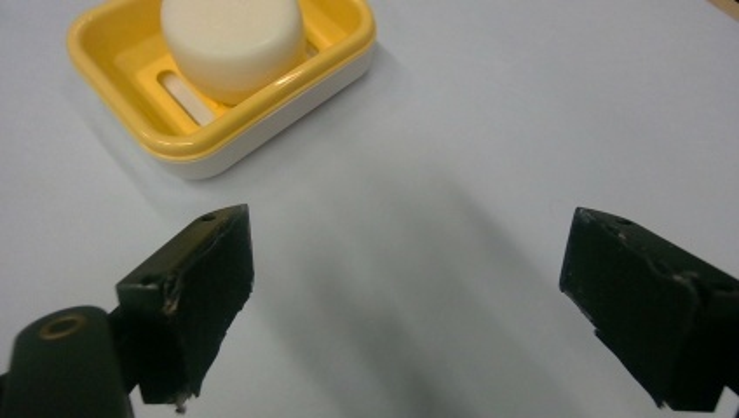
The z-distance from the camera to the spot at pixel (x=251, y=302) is 17.2 centimetres.
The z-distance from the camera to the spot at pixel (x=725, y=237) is 21.1 centimetres.
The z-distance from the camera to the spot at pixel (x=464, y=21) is 25.0 centimetres.
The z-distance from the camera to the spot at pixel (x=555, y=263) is 19.5 centimetres.
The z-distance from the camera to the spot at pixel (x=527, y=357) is 17.6 centimetres.
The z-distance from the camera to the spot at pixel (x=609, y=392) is 17.4 centimetres.
